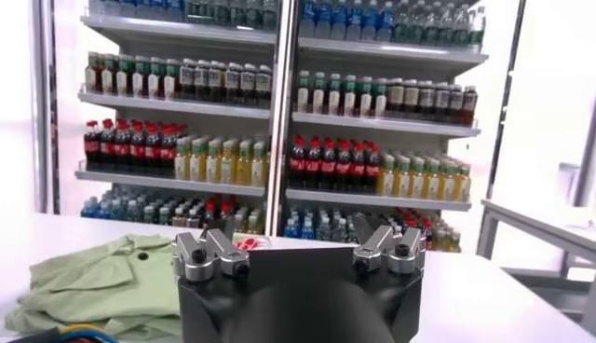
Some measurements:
Q1. Kindly provide the distance between pixel (41, 95) and pixel (192, 33). (in m) No need to be exact.
A1. Around 1.3 m, point to point.

Q2. At what distance from the camera does pixel (41, 95) appear in m? No need to be exact.
A2. It's roughly 2.0 m from the lens.

Q3. What's the camera's distance to pixel (180, 213) in m? No need to be exact.
A3. Maybe 1.4 m.

